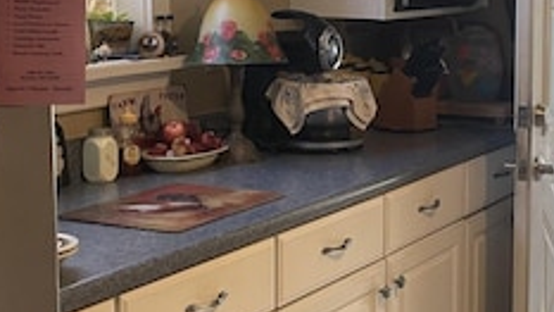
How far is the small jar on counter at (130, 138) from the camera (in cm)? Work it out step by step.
Opposite edges: (124, 109), (134, 173)
Physical span ≈ 14.6 cm
Apparent span = √((134 − 124)² + (173 − 109)²) = 65 px
Focal length ≈ 1120 px
Depth = focal length × physical span ÷ apparent span = 1120 × 14.6 ÷ 65 = 251.6 cm
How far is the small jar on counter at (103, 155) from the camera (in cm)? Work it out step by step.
Opposite edges: (100, 127), (100, 184)
Physical span ≈ 12.2 cm
Apparent span = 184 − 127 = 57 px
Depth = focal length × physical span ÷ apparent span = 1120 × 12.2 ÷ 57 = 239.7 cm
